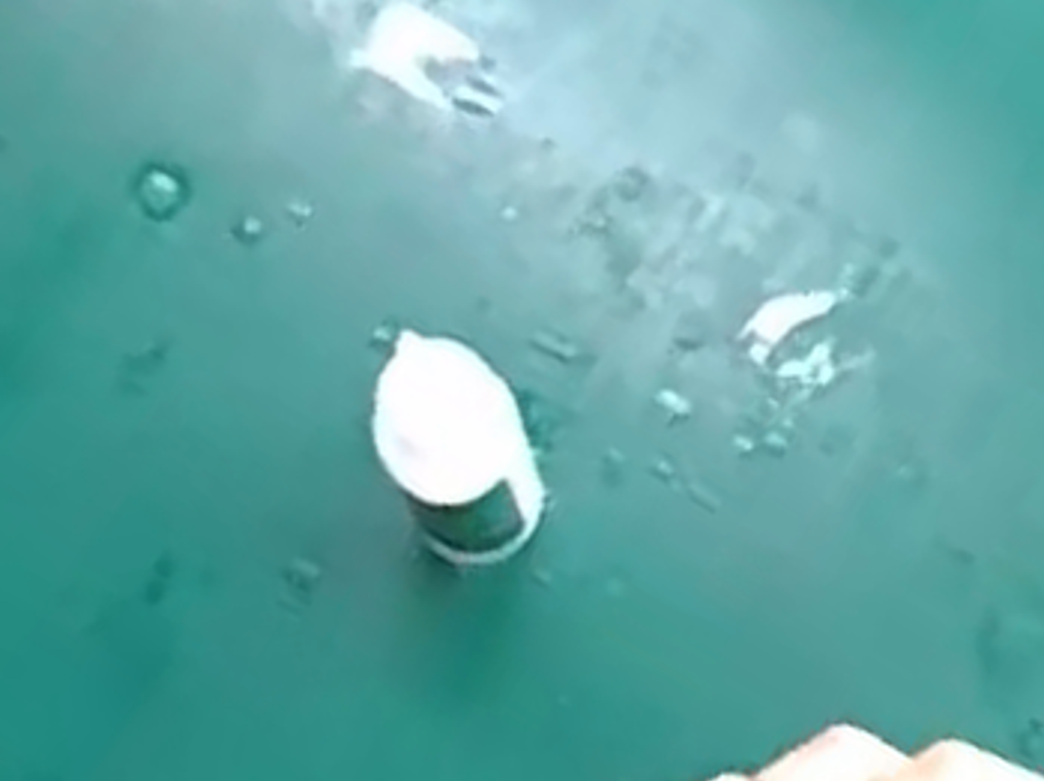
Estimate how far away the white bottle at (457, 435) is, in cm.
35.5
